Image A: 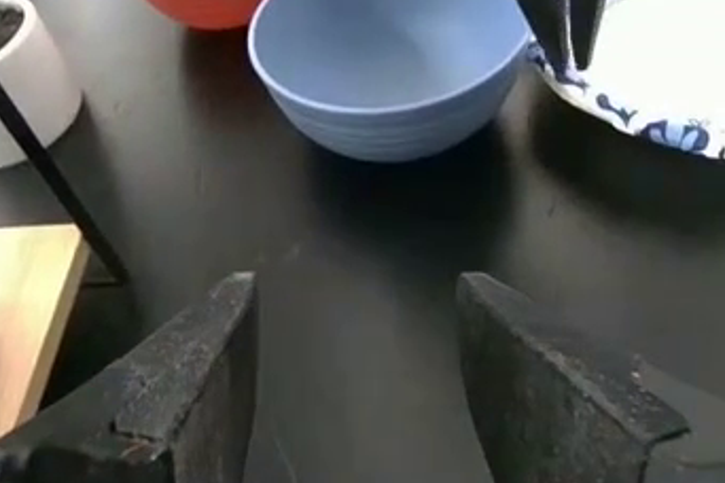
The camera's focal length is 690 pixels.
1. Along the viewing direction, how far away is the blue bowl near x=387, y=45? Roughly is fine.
approx. 42 cm
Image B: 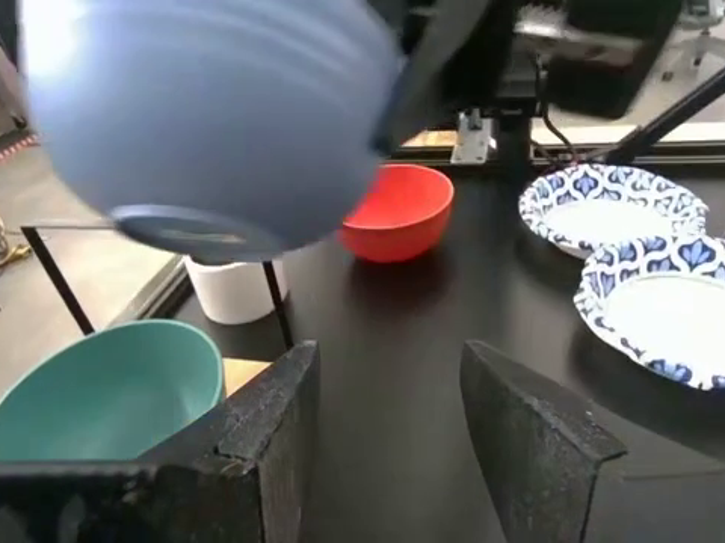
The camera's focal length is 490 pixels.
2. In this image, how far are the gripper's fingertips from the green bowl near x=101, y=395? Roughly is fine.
approx. 31 cm
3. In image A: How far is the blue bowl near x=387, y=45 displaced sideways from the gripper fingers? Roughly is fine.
4 cm right
